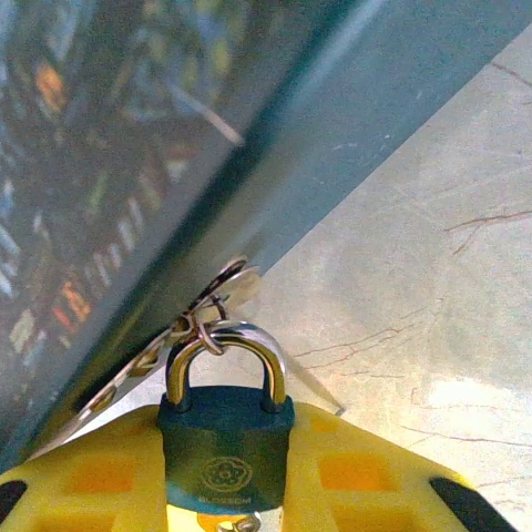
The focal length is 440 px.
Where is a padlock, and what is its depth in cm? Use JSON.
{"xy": [226, 432], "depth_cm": 8.0}
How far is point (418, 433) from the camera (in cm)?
10.7
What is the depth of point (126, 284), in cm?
5.2
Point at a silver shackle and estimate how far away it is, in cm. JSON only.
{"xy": [226, 333], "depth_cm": 8.2}
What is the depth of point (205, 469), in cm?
8.3
